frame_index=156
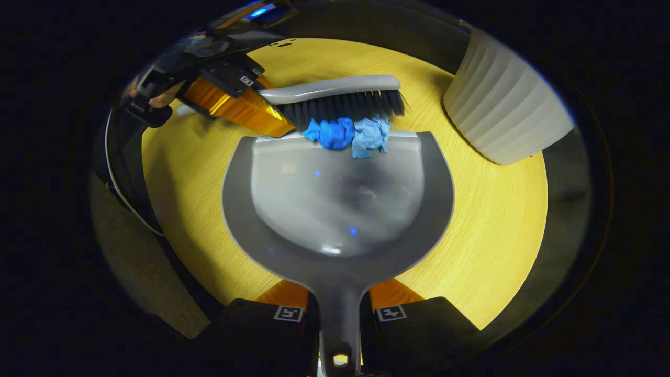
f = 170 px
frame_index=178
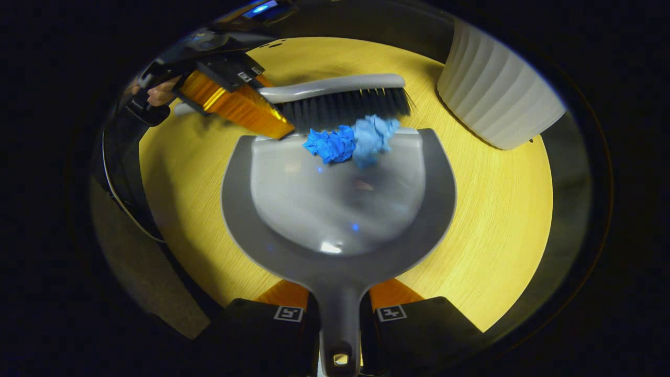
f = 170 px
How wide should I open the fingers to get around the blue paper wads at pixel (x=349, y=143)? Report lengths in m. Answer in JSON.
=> {"estimate_m": 0.054}
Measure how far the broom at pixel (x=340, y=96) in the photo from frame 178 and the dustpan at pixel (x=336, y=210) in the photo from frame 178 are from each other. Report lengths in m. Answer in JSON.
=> {"estimate_m": 0.136}
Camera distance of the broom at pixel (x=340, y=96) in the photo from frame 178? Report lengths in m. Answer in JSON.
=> {"estimate_m": 0.150}
